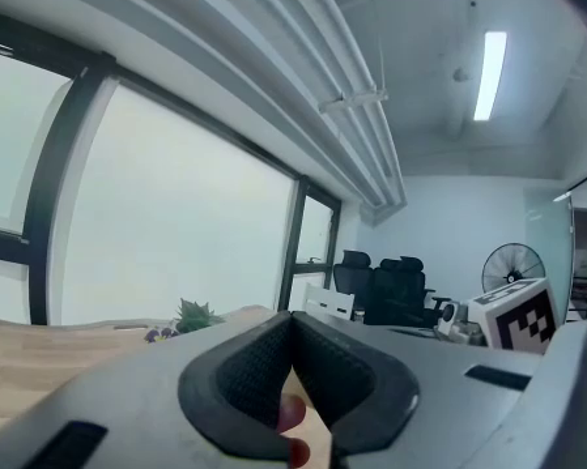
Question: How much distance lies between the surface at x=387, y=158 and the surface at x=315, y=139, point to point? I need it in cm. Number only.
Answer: 70.4

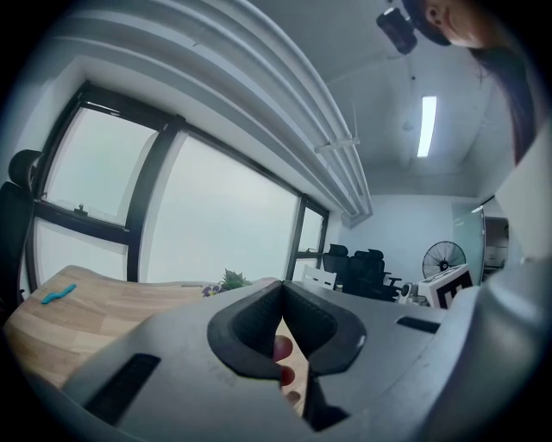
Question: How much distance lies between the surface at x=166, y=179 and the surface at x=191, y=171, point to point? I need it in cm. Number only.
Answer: 21.3

